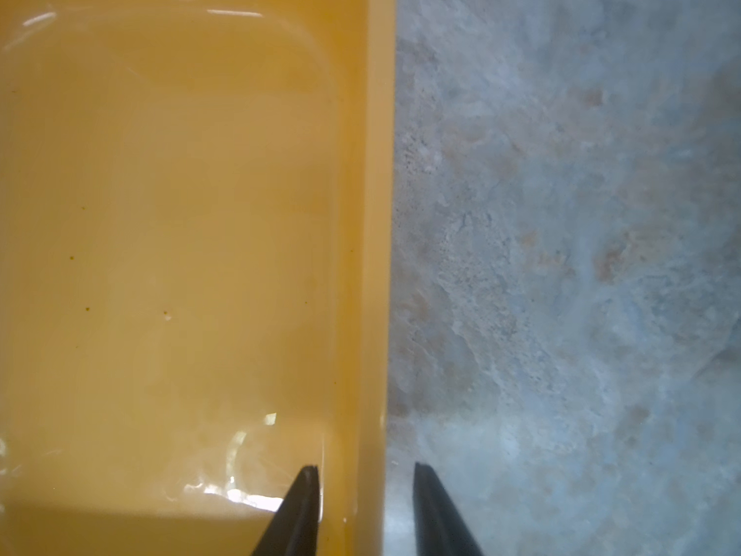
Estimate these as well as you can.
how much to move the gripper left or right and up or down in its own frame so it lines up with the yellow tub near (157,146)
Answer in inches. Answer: 3.1 in to the left / 3.1 in up
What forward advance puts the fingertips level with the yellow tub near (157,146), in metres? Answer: 0.079 m
